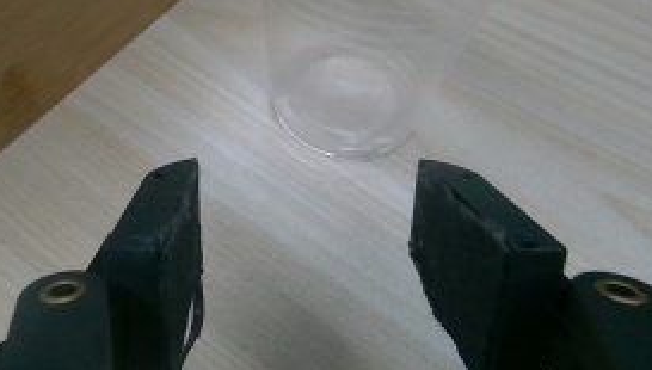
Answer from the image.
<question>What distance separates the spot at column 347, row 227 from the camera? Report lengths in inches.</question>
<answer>Close to 5.9 inches.</answer>
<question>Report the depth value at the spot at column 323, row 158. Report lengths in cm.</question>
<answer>Depth: 15.9 centimeters.</answer>
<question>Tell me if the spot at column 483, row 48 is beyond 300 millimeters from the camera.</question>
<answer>no</answer>
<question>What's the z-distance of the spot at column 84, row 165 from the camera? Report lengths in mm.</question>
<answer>Maybe 147 millimeters.</answer>
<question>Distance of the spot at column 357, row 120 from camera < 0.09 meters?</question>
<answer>no</answer>
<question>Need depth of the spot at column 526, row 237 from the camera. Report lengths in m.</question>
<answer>0.075 meters.</answer>
